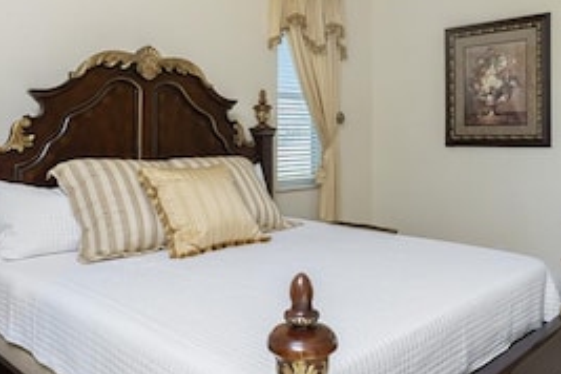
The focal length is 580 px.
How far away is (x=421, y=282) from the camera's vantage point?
2225 mm

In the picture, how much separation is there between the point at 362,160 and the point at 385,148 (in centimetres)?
25

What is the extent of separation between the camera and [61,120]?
307cm

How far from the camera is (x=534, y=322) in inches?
96.8

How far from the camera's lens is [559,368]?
2486 mm

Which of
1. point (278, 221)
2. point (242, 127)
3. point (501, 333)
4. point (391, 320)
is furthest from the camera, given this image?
point (242, 127)

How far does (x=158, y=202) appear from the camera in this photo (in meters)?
2.79

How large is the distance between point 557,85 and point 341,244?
7.51 ft

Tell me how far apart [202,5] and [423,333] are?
2.82 m

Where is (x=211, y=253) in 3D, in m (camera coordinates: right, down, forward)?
(-0.32, 0.29, 2.76)

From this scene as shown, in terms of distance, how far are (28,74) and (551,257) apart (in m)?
3.71

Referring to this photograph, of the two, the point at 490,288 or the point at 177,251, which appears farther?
the point at 177,251

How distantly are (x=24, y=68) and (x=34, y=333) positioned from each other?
150cm

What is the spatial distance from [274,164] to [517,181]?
186 centimetres

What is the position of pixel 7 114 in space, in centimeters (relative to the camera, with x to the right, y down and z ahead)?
(-141, -39, 301)

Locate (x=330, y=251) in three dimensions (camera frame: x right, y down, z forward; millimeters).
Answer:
(244, 293, 2818)

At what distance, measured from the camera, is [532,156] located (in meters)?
4.29

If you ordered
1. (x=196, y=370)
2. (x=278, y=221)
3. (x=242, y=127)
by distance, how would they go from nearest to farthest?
1. (x=196, y=370)
2. (x=278, y=221)
3. (x=242, y=127)

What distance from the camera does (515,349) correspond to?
2.18m

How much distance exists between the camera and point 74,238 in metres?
2.74

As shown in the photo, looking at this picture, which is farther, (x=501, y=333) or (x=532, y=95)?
(x=532, y=95)

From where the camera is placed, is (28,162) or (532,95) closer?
(28,162)

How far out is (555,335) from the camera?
7.84 ft
